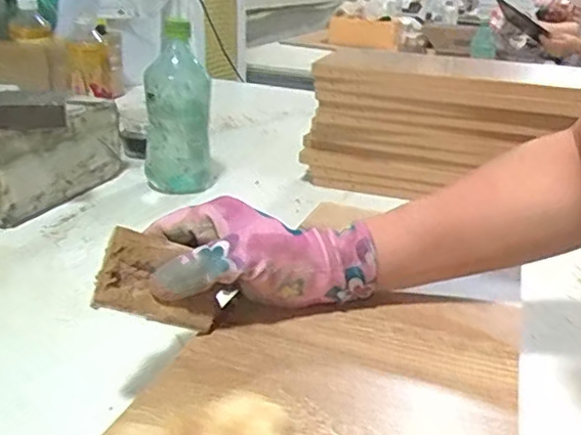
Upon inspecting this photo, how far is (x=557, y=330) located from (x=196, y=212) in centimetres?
32.9

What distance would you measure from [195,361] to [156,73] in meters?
0.468

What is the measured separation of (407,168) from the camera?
78.6 cm

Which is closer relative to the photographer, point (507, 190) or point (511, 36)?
point (507, 190)

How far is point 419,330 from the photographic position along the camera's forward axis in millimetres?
391

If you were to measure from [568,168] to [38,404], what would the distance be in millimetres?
377

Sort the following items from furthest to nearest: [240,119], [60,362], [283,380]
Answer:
[240,119]
[60,362]
[283,380]

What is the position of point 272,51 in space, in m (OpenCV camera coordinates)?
(-0.074, -0.684, 2.527)

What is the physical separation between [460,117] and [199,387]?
0.528 meters

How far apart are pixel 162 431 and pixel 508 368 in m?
0.204

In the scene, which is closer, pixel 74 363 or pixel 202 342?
pixel 202 342

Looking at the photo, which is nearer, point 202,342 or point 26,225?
point 202,342

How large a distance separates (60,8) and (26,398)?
1.014 meters

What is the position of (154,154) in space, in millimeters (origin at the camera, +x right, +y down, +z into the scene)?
(-167, -78, 766)

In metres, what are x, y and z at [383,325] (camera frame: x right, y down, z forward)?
(0.061, 0.070, 0.396)

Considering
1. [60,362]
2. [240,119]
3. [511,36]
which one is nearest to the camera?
[60,362]

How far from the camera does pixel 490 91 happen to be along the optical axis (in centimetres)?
72.6

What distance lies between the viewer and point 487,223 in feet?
1.291

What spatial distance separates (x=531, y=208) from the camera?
0.391m

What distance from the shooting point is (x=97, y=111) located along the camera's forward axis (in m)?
0.775

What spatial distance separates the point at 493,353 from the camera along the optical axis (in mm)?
370

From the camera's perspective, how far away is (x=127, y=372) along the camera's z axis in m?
0.440

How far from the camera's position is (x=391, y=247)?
39.4 cm
